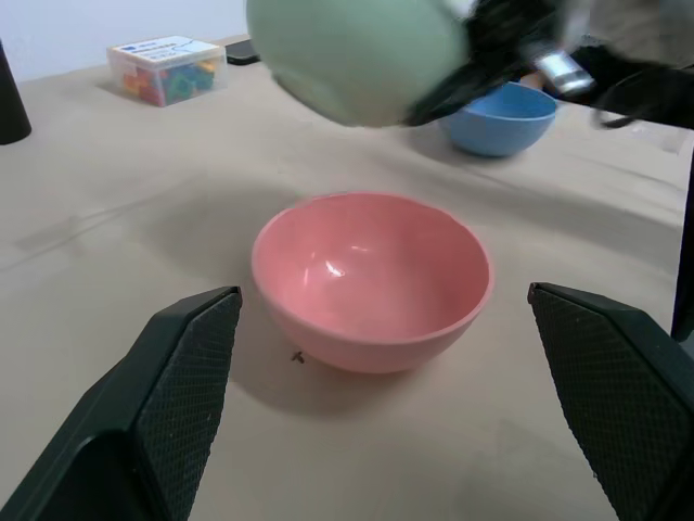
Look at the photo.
### Would the pink bowl seen at (369,278) be more than 200 mm from the camera in this shot?
Yes

### Who is nearer to the camera, pixel (390,147) or pixel (616,386)?
Pixel (616,386)

### I'm wondering how far the pink bowl seen at (369,278) is from pixel (429,276). Answer in mm.
45 mm

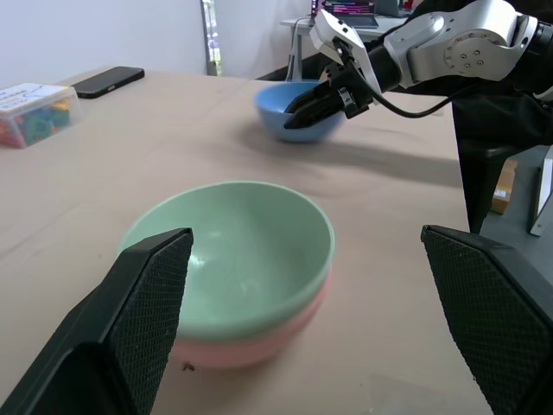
### Would the green bowl seen at (232,252) be more than 100 mm from the camera in this shot?
Yes

### Who is nearer to the camera, pixel (273,172) or pixel (509,35)?
Pixel (509,35)

### I'm wondering how far the green bowl seen at (232,252) is from pixel (22,270). Answer in mm.
194 mm

